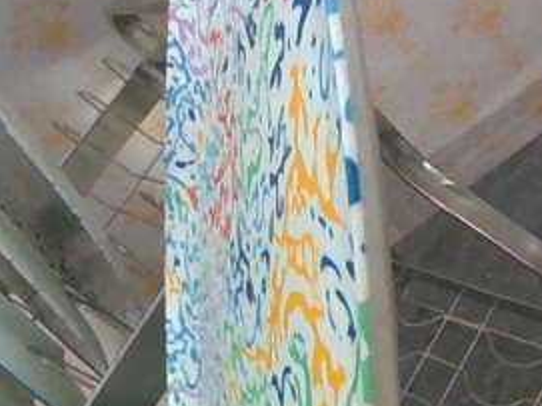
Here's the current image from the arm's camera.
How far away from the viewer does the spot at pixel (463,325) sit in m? 0.668m
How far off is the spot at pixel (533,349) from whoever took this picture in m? 0.606m
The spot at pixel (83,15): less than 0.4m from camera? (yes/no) No
